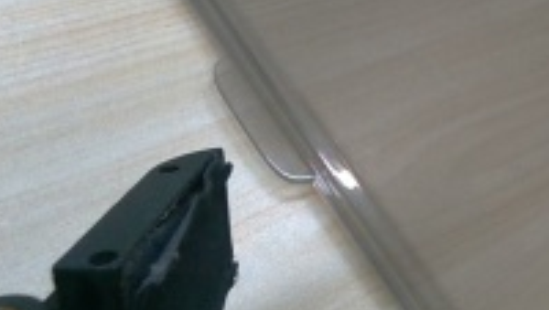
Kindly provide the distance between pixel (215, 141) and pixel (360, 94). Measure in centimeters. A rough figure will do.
I get 5 centimeters.
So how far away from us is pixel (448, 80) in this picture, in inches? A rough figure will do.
The camera is 8 inches from pixel (448, 80).
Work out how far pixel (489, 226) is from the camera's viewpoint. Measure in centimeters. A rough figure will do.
Its depth is about 16 centimeters.
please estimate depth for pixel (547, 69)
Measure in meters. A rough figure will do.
About 0.20 meters.
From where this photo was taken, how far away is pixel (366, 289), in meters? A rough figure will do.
About 0.15 meters.
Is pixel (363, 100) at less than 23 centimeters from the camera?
yes
